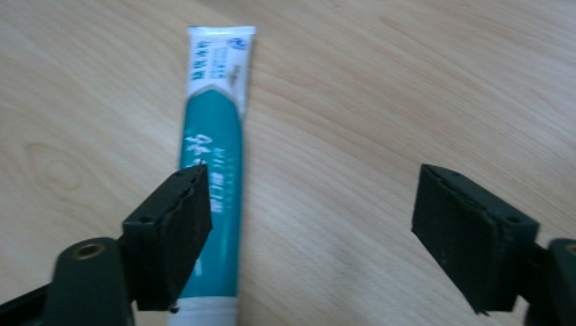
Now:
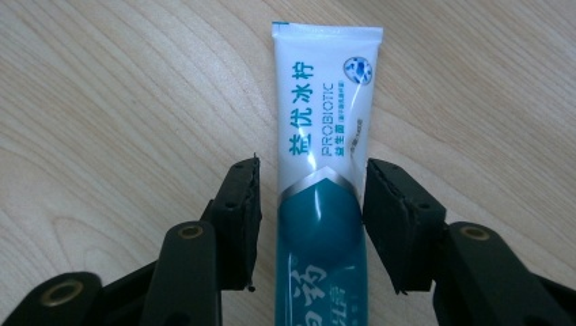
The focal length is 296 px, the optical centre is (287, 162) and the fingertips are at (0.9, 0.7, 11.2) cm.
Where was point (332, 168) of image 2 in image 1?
[216, 84]
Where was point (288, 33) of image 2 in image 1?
[198, 32]
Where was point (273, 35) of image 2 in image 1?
[189, 33]
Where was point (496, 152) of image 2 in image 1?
[333, 88]
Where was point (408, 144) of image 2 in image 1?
[276, 87]
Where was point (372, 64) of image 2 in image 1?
[247, 42]
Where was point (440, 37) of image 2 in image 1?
[294, 33]
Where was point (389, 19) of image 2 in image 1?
[263, 27]
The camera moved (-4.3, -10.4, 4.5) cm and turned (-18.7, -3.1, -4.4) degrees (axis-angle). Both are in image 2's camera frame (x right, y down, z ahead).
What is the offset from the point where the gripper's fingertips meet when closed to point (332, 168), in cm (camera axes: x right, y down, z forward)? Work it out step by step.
Same point in image 1: (216, 84)
Lens distortion: small
Corrected for the turn = (216, 84) rotated by (18.7, 3.1, 4.4) degrees = (234, -38)
Shift in y = -38 - 168 = -206 px
Pixels from centre = -38 - 162 = -200 px
Depth = (focal length * move down - pixels from centre * move ahead) / shift = (296 * (-10.4) - (-200) * 4.5) / (-206) = (-3078.4 - (-900)) / (-206) = -2178.4 / (-206) = 10.6 cm
Right of the camera = (x - centre x) * depth / focal length = (332 - 287) * 10.6 / 296 = 1.6 cm
Down from the camera = (y - centre y) * depth / focal length = (168 - 162) * 10.6 / 296 = 0.2 cm
Offset = (right, down, depth) - fingertips = (1.6, 0.2, 10.6) - (0.9, 0.7, 11.2) = (0.7, -0.5, -0.6) cm
Between the fingers? yes
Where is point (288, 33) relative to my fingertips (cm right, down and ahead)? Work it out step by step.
Same point in image 1: (198, 32)
Lens distortion: small
Corrected for the turn = (198, 32) rotated by (18.7, 3.1, 4.4) degrees = (213, -113)
Shift in y = -113 - 33 = -146 px
Pixels from centre = -113 - 162 = -275 px
Depth = (focal length * move down - pixels from centre * move ahead) / shift = (296 * (-10.4) - (-275) * 4.5) / (-146) = (-3078.4 - (-1237.5)) / (-146) = -1840.9 / (-146) = 12.6 cm
Right of the camera = (x - centre x) * depth / focal length = (288 - 287) * 12.6 / 296 = 0.0 cm
Down from the camera = (y - centre y) * depth / focal length = (33 - 162) * 12.6 / 296 = -5.5 cm
Offset = (right, down, depth) - fingertips = (0.0, -5.5, 12.6) - (0.9, 0.7, 11.2) = (-0.9, -6.2, 1.4) cm
Between the fingers? no
